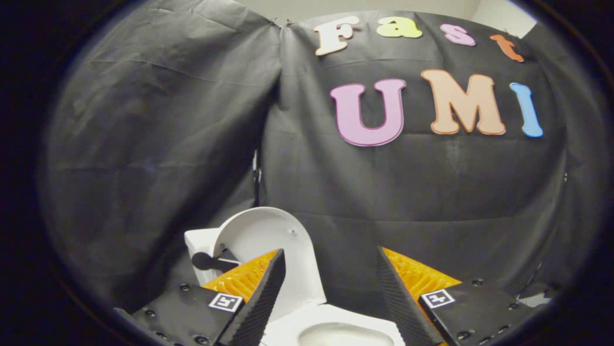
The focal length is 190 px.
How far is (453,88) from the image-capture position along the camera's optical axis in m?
0.481

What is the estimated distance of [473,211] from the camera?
0.459m

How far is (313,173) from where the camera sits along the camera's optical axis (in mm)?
742

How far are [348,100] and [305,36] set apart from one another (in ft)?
1.896

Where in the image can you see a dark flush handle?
(208, 262)

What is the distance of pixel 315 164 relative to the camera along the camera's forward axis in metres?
0.743

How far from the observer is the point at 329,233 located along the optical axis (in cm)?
68.9

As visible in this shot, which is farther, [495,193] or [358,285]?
[358,285]

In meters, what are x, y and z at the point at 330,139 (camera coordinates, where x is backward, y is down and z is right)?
(-0.724, -0.148, 0.088)

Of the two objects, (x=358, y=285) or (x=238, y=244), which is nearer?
(x=238, y=244)

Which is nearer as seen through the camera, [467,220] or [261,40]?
[467,220]

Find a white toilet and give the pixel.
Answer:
[340, 342]

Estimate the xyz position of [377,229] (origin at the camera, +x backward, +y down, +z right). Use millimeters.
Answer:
(-615, 228, 243)

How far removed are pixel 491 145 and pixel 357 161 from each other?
0.518 m

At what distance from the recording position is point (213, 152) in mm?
641

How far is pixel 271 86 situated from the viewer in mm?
807

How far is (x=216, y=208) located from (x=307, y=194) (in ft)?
1.186

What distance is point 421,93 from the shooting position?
0.547 metres

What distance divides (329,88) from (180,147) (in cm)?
63.4
